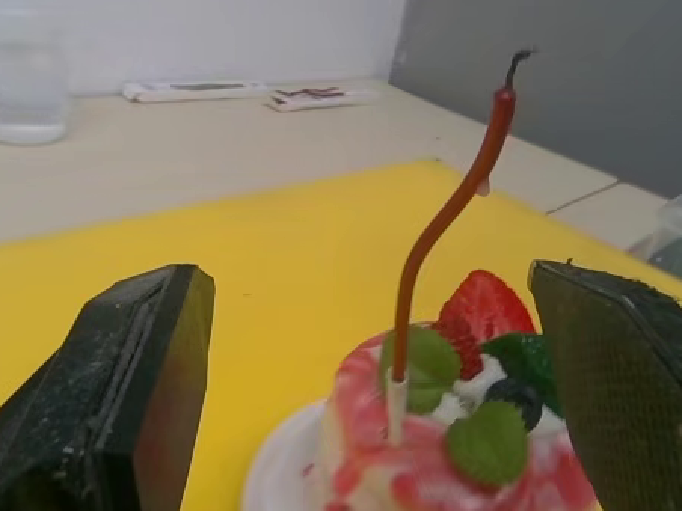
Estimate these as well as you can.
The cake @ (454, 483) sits 0.157 metres from the camera.
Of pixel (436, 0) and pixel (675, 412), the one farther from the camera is pixel (436, 0).
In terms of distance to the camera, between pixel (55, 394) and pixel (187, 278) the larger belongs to pixel (187, 278).
